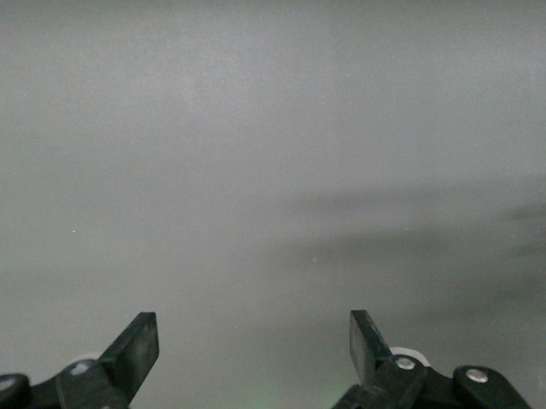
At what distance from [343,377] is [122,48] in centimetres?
65.2

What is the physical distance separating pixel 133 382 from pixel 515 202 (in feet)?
1.94

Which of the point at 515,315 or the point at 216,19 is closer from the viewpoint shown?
the point at 216,19

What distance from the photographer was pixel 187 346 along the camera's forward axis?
0.59 metres

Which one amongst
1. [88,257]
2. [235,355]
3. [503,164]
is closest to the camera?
[503,164]

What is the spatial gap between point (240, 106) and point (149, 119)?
137mm

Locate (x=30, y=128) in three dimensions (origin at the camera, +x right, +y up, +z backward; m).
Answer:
(-0.370, 0.121, -0.494)

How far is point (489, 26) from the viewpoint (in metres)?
0.45

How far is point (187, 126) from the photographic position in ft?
1.61

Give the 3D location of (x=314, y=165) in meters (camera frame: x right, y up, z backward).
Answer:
(0.059, 0.065, -0.506)

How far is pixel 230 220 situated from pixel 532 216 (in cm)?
48.3

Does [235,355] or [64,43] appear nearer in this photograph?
[64,43]

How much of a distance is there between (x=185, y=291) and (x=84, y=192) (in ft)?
0.75

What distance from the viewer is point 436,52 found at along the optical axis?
463 mm

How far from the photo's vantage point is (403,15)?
452mm

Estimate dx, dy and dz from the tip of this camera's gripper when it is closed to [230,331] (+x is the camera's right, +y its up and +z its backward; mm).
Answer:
(-69, -154, -416)

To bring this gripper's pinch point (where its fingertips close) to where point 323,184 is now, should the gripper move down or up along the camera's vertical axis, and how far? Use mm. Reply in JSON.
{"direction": "up", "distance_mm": 99}

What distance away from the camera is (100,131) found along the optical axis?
1.625ft

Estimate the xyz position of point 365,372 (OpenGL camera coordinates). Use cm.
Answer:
(3.4, -6.2, -12.4)

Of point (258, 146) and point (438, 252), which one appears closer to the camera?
point (258, 146)

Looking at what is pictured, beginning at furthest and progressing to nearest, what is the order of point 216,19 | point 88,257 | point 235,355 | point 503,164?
point 235,355, point 88,257, point 503,164, point 216,19

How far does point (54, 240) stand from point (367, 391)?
598mm

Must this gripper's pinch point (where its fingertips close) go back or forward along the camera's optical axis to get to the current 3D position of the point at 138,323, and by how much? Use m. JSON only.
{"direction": "back", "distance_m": 0.027}

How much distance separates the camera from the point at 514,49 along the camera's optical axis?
0.46 metres

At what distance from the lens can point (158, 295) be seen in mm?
564

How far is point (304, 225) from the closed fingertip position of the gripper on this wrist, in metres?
0.37

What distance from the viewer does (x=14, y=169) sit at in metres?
0.51
